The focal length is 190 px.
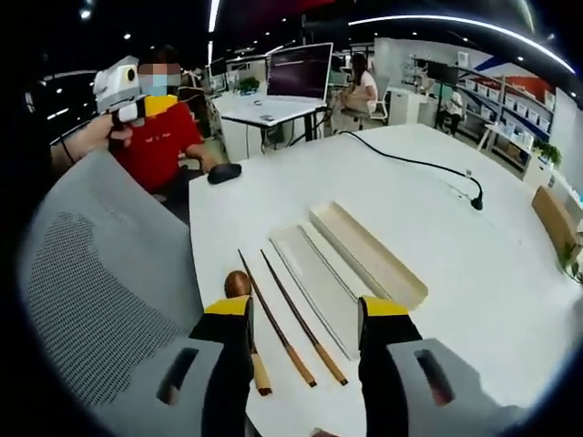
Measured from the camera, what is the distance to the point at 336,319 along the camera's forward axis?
8.42 inches

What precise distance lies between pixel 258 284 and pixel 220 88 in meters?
4.824

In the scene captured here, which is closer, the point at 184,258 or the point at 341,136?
the point at 184,258

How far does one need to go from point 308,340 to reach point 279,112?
0.618 meters

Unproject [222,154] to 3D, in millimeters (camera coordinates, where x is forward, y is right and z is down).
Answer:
(2597, -1163, -874)

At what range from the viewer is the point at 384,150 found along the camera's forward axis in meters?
0.576

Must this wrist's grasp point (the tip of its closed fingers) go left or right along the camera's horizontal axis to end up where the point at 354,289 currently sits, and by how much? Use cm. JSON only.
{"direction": "right", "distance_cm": 6.2}

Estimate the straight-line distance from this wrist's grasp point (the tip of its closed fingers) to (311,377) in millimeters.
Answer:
133

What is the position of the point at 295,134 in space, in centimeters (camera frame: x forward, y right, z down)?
(218.3, -6.8, -95.0)

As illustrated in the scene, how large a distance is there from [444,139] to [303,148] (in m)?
0.715

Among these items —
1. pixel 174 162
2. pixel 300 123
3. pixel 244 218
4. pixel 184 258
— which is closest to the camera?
pixel 184 258

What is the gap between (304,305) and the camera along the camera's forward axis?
0.762ft

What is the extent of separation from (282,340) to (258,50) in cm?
559.0

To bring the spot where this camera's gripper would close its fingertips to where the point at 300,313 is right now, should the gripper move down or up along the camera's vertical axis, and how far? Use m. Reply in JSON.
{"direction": "down", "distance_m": 0.074}

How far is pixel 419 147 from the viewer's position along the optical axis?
24.02 inches

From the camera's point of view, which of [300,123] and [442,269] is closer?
[442,269]

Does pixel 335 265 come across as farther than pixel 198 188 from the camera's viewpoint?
No

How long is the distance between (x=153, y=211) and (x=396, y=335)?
376 mm

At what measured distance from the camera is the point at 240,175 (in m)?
0.504

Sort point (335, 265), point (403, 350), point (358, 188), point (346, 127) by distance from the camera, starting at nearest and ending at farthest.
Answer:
point (403, 350)
point (335, 265)
point (358, 188)
point (346, 127)

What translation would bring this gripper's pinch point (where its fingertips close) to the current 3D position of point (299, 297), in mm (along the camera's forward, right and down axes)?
(115, -14, 58)

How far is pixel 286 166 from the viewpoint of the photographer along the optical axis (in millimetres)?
519

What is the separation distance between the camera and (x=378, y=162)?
0.511 m

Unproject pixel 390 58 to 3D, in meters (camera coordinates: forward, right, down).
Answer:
(3.932, 2.685, -4.668)

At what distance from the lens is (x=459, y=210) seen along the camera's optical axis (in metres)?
0.337

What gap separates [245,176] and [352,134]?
422 millimetres

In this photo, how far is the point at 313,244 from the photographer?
0.310 metres
